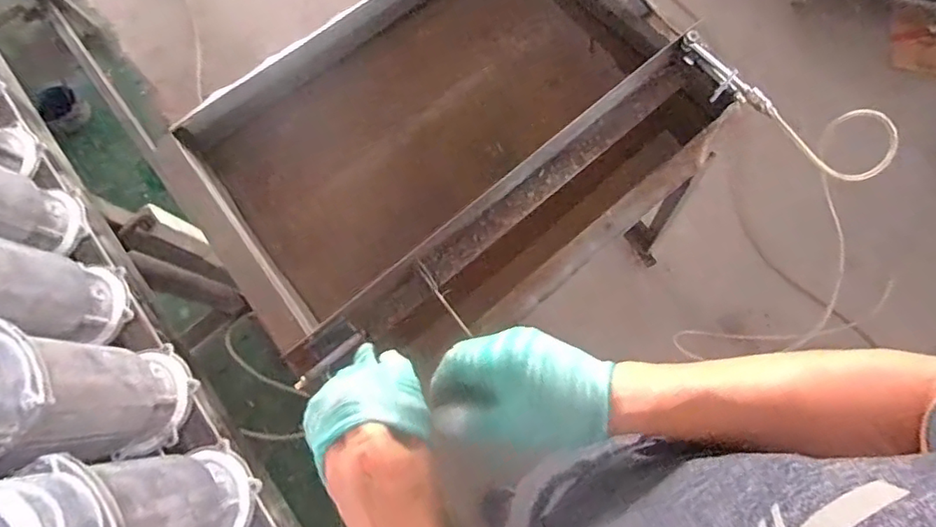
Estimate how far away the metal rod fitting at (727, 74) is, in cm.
80.2
